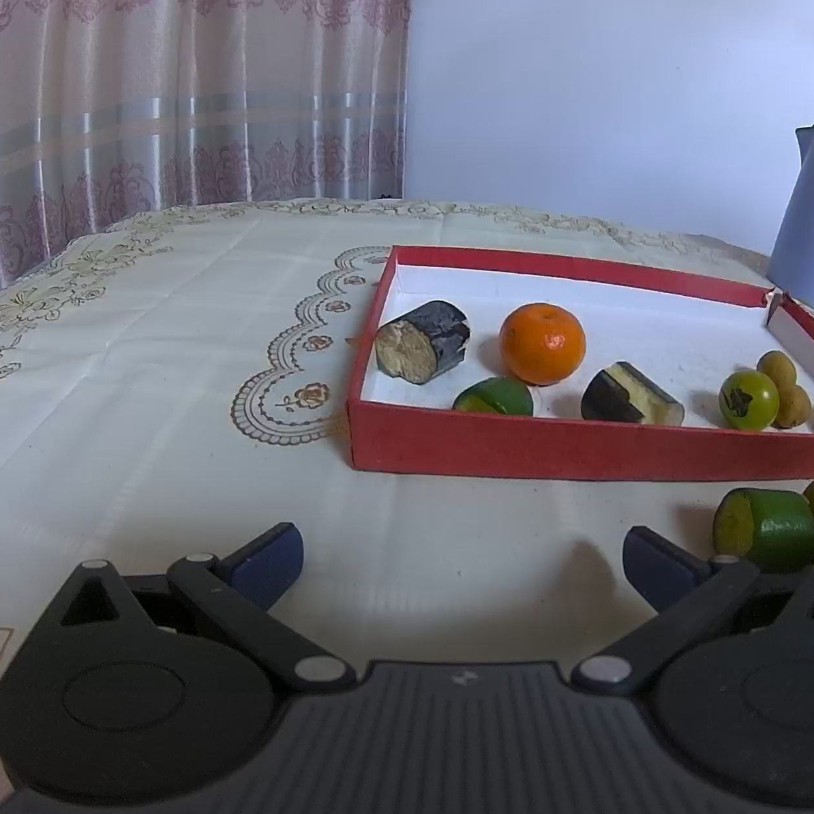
If the aim is to nudge the green tomato at <747, 394> so it ends up nearer the small orange at <541, 338>, should the gripper contact the green tomato at <747, 394> on its left or right side from the camera's perspective? Format: JSON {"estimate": "right"}
Rotate the picture 270 degrees clockwise. Does the green tomato at <747, 394> end up above or below the small orange at <541, 338>? Format: JSON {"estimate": "above"}
